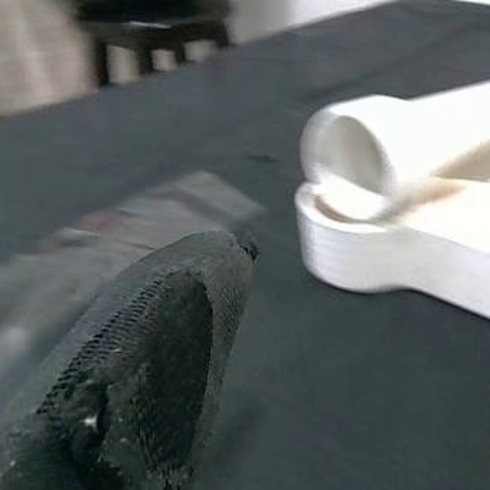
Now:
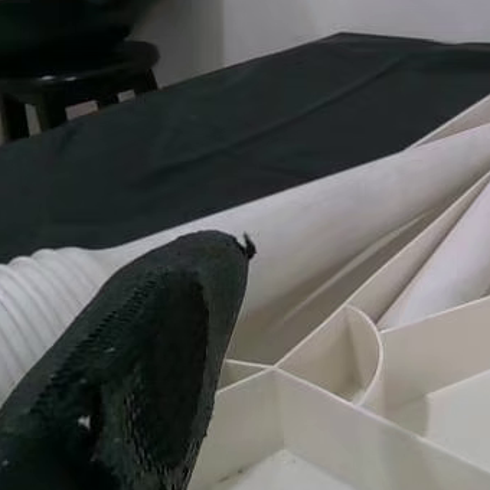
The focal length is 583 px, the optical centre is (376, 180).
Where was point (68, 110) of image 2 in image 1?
[152, 55]
